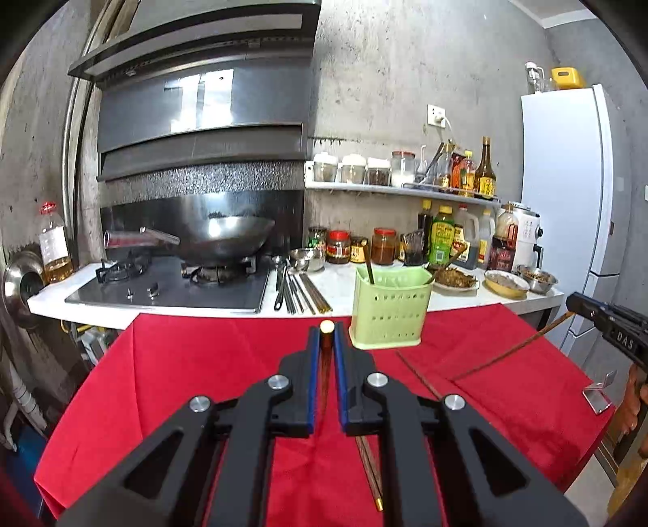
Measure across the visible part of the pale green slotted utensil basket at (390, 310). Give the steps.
Real span ≈ 15.5 cm
Opposite edges: (389, 347), (390, 268)
Apparent span = √((390 - 389)² + (347 - 268)²) = 79 px
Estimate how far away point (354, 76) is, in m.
0.721
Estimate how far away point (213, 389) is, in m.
0.326
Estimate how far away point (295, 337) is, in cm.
47.5
